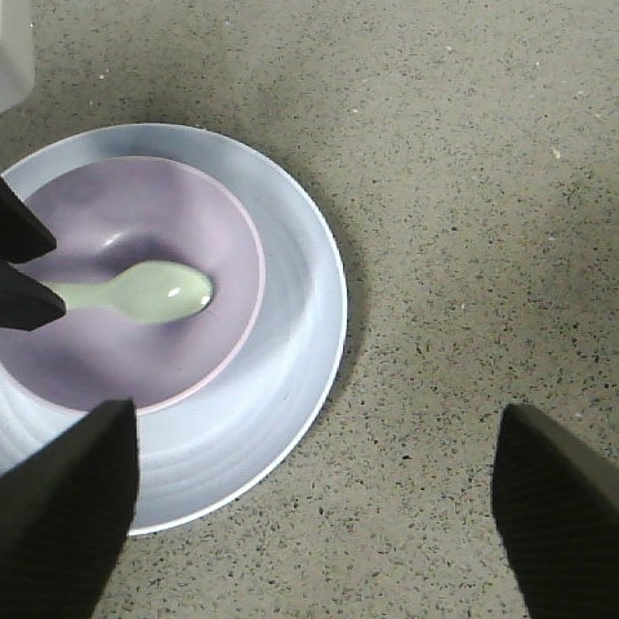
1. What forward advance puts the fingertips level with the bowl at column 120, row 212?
About 235 millimetres along the axis.
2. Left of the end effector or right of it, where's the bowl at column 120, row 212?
Left, I think.
